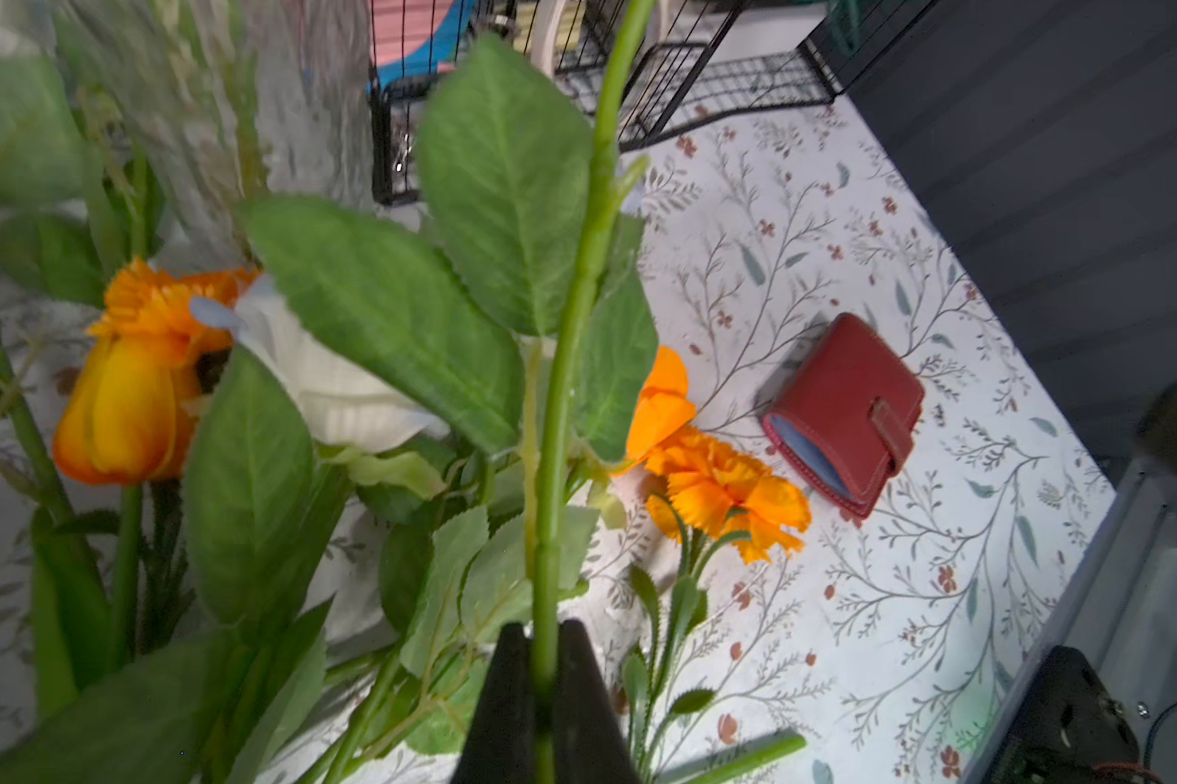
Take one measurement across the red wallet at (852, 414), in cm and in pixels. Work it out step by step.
True size ≈ 7.7 cm
Edges: (796, 372), (907, 455)
Size in pixels = sqrt((907 - 796)^2 + (455 - 372)^2) = 139 px
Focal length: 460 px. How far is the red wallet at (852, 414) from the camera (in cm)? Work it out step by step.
Distance = focal length * true size / size in pixels = 460 * 7.7 / 139 = 25.5 cm
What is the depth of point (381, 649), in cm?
17.5
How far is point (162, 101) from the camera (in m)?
0.121
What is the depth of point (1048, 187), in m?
0.351
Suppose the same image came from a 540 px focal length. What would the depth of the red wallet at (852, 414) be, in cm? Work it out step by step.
Distance = focal length * true size / size in pixels = 540 * 7.7 / 139 = 29.9 cm
